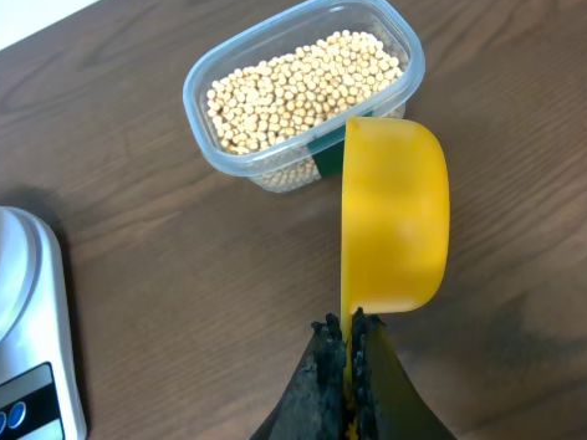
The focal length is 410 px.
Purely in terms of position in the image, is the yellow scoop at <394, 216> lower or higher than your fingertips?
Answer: higher
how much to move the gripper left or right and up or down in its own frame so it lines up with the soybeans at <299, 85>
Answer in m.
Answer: left 0.03 m, up 0.04 m
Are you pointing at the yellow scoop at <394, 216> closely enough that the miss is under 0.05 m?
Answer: yes
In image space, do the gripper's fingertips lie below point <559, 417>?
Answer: no
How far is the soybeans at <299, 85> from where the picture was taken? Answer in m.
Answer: ~0.29 m
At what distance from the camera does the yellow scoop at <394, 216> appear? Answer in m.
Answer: ~0.10 m
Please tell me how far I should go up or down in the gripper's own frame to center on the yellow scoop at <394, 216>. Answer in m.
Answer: up 0.03 m
